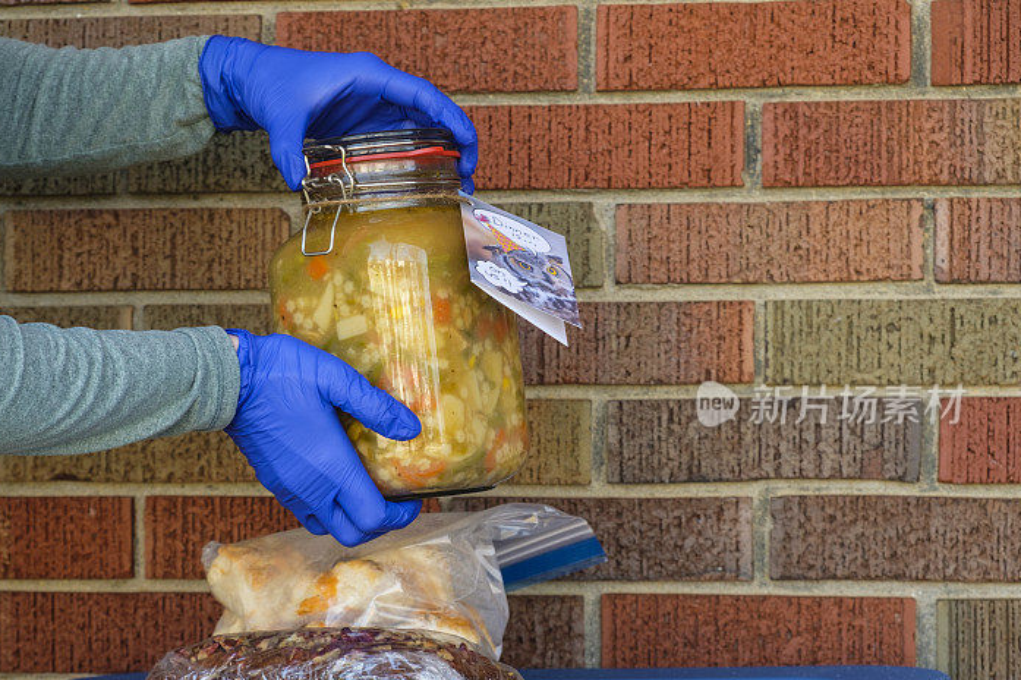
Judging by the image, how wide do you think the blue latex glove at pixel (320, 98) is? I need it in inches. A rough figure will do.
3 in.
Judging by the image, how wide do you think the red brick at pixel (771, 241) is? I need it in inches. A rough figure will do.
8 in.
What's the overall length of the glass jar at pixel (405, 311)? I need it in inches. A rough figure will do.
8 in.
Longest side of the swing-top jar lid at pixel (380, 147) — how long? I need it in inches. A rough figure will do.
3 in.
